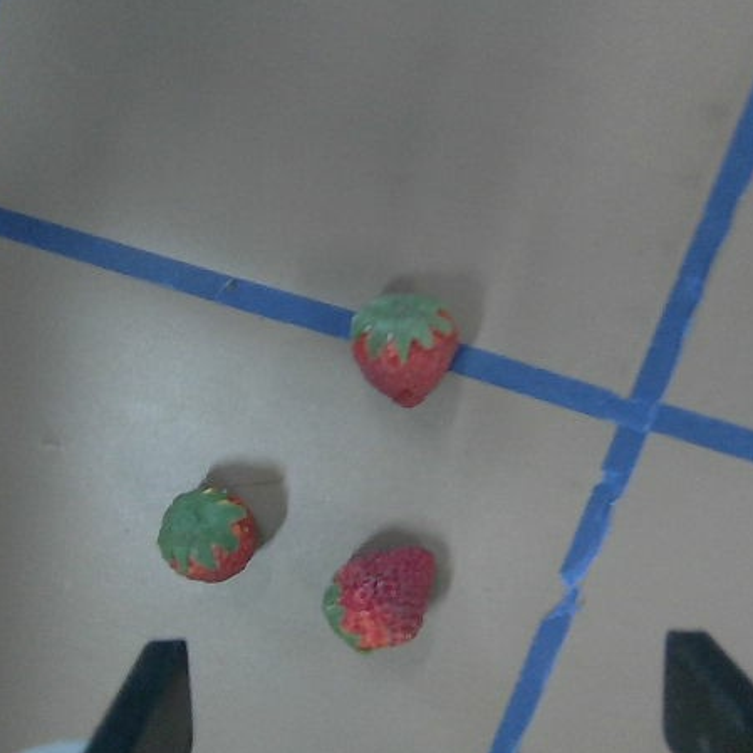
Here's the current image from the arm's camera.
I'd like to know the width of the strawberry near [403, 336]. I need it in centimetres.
Around 3.0 cm, I'd say.

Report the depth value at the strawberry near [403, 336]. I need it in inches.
8.8 in or so.

